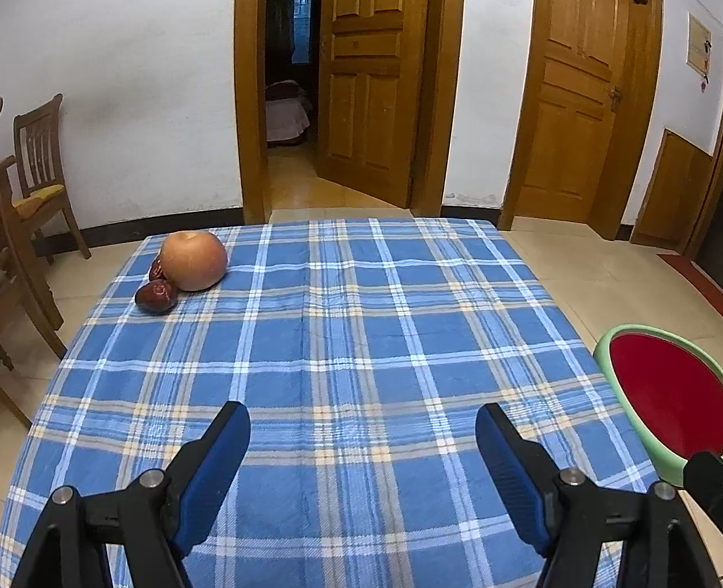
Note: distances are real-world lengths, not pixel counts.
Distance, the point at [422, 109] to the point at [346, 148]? 0.66 metres
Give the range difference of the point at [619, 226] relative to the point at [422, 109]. 0.30 metres
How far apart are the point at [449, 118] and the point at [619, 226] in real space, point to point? 1.42 metres
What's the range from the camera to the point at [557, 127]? 1.66 metres
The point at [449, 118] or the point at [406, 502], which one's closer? the point at [406, 502]
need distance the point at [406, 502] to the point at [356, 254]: 0.30 metres
